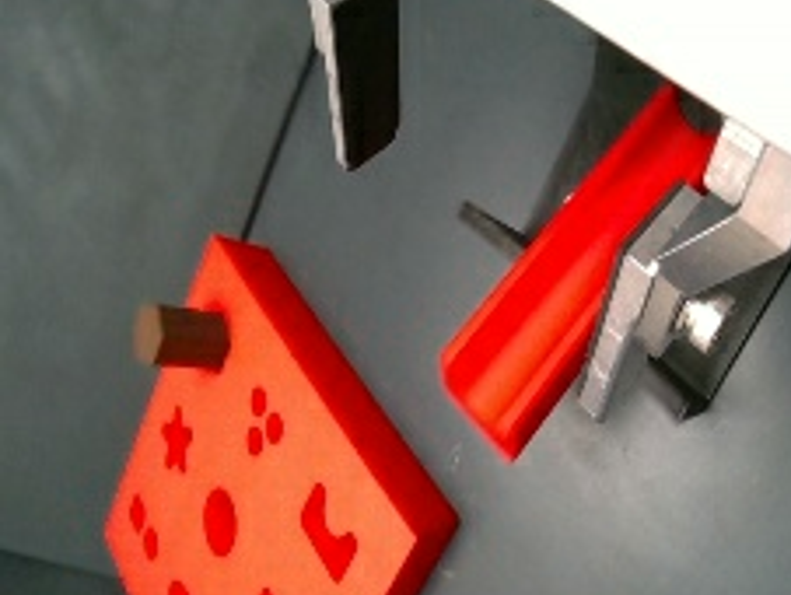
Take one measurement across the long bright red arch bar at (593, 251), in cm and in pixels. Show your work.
Real size ≈ 14.9 cm
Edge pixels: (471, 415), (687, 126)
Apparent size = √((687 - 471)² + (415 - 126)²) = 361 px
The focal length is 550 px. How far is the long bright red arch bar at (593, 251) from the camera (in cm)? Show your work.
Distance from the camera = focal length · real size / apparent size = 550 · 14.9 / 361 = 22.7 cm
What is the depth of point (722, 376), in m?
0.259
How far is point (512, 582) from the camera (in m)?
0.320
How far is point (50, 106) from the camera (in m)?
0.389
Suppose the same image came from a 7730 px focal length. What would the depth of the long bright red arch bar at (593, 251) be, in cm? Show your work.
Distance from the camera = focal length · real size / apparent size = 7730 · 14.9 / 361 = 319.0 cm
